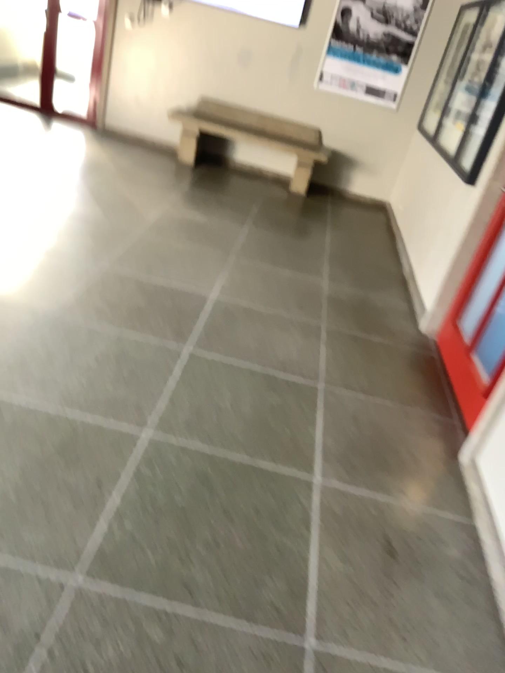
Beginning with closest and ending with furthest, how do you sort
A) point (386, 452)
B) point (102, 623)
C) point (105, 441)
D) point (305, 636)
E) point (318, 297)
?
point (102, 623), point (305, 636), point (105, 441), point (386, 452), point (318, 297)

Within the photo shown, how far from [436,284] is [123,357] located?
7.22 feet

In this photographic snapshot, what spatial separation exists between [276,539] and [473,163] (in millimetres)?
2805

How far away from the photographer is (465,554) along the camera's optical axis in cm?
205

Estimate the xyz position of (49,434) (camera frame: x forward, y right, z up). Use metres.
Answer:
(2.10, -0.75, -0.37)

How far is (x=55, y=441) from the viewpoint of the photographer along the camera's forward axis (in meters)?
2.07

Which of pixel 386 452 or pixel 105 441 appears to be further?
pixel 386 452

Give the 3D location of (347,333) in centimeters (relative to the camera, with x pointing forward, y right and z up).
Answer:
(340, 56, 0)

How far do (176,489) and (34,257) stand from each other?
6.38 ft

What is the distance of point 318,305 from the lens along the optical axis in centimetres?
367

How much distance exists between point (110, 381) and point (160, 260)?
4.69 ft

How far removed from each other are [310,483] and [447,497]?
582mm

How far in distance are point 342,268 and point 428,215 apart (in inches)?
32.1

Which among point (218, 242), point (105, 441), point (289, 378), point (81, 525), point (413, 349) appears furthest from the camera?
point (218, 242)

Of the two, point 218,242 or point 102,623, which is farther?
point 218,242

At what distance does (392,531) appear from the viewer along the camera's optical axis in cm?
207

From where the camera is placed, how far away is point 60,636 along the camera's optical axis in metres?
1.48

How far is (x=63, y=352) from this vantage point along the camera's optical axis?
8.40ft

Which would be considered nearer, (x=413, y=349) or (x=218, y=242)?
(x=413, y=349)

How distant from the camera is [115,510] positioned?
186 centimetres

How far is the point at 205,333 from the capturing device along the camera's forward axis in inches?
118

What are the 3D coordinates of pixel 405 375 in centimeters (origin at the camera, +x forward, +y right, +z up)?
(312, 83, -23)

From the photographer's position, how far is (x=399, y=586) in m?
1.86
